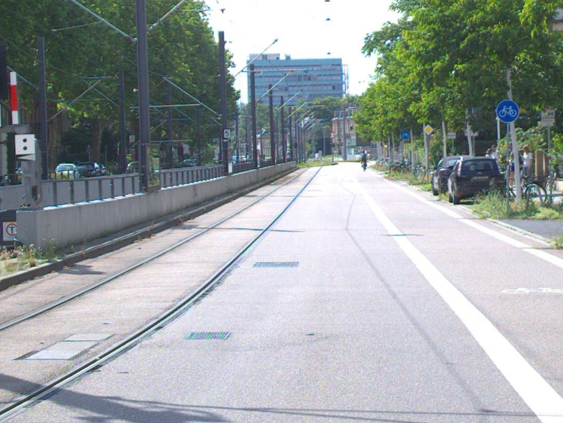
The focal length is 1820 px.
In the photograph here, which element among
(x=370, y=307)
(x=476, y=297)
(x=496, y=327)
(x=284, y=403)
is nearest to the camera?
(x=284, y=403)

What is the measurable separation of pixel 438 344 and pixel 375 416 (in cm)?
417

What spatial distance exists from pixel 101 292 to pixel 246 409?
1070cm

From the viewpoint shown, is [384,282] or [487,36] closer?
[384,282]

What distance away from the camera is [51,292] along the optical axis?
70.2 ft

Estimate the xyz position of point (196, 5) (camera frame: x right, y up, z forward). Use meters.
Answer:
(-2.14, 5.18, 45.93)

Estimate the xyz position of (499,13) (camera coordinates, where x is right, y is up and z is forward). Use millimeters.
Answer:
(5630, 5072, 46741)

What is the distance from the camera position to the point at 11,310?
19085mm

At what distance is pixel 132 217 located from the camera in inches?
1512

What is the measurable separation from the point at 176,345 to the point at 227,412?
387 cm

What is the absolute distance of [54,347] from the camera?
14869mm

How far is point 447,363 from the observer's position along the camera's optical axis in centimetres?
1354

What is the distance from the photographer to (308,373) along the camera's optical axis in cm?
1300

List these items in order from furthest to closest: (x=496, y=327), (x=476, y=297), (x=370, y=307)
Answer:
(x=476, y=297) > (x=370, y=307) > (x=496, y=327)

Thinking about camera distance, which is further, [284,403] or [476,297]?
[476,297]

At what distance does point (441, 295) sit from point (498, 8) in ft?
93.5

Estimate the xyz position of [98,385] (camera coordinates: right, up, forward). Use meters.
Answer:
(-1.23, -1.16, 12.33)

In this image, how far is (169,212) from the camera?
150 ft

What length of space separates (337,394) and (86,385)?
1809 mm

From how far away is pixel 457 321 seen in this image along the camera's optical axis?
1693 centimetres

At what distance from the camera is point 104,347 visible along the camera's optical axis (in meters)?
14.7

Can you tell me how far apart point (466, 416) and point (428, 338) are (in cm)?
474

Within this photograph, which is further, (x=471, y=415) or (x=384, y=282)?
(x=384, y=282)
